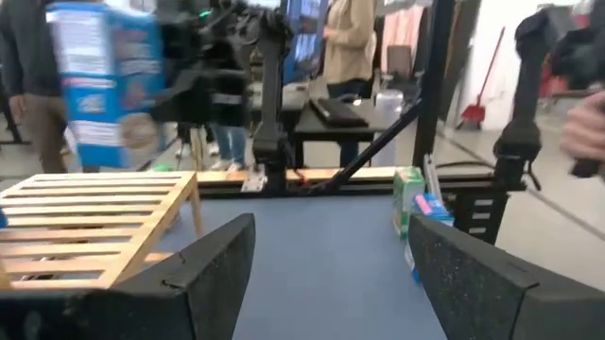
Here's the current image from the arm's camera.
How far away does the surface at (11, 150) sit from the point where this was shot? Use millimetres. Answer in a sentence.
From the viewpoint of this photo, the surface at (11, 150) is 3520 mm away.
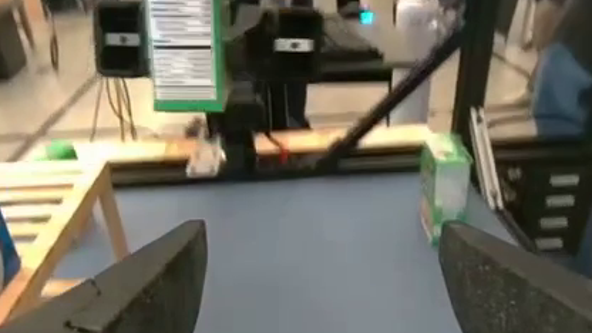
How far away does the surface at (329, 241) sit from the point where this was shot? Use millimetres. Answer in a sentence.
From the viewpoint of this photo, the surface at (329, 241) is 599 mm away.
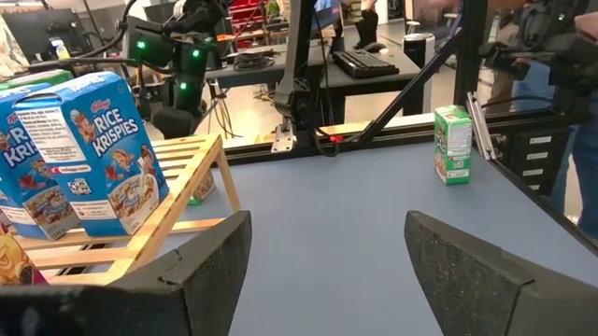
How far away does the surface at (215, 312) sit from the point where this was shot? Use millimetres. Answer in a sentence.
From the viewpoint of this photo, the surface at (215, 312) is 75 mm away.
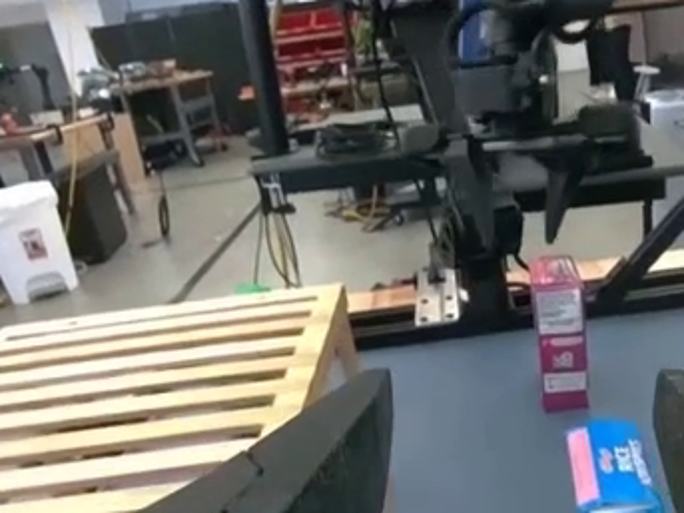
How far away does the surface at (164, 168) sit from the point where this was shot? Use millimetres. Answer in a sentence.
From the viewpoint of this photo, the surface at (164, 168) is 6095 mm away.
